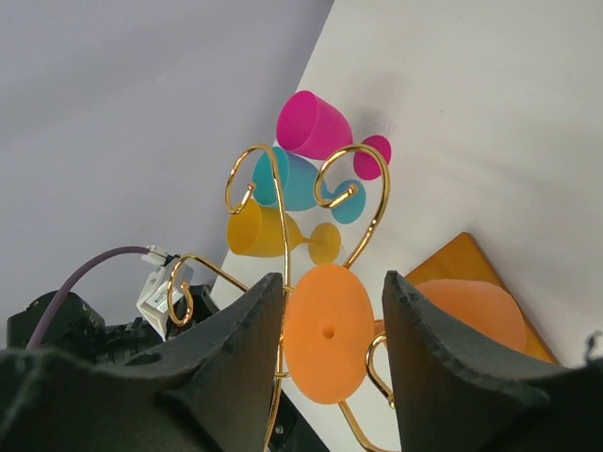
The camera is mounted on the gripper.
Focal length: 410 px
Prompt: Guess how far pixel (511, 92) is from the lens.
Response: around 19.7 in

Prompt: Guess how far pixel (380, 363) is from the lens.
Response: around 22.7 in

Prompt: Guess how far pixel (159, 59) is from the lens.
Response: around 27.7 in

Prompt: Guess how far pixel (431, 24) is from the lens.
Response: around 24.0 in

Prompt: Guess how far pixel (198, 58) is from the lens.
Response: around 29.1 in

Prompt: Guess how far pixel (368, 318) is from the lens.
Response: around 8.1 in

